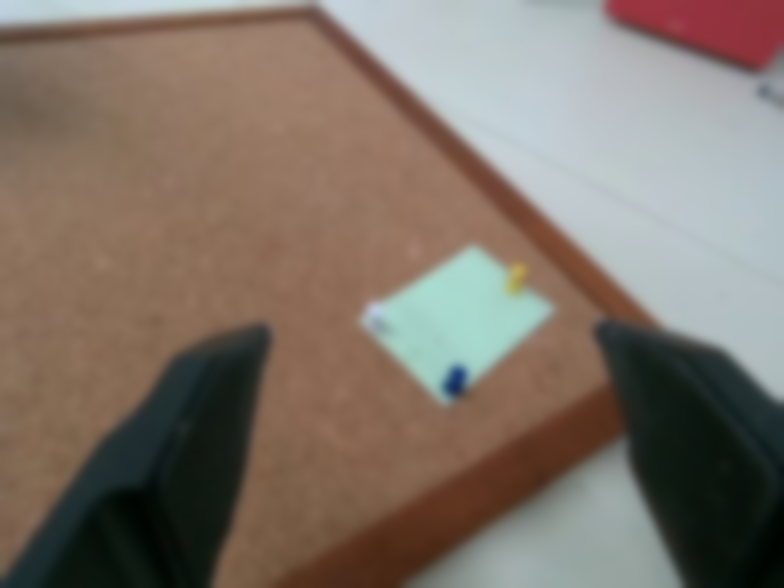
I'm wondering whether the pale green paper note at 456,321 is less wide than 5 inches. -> yes
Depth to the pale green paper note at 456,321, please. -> about 7.9 inches
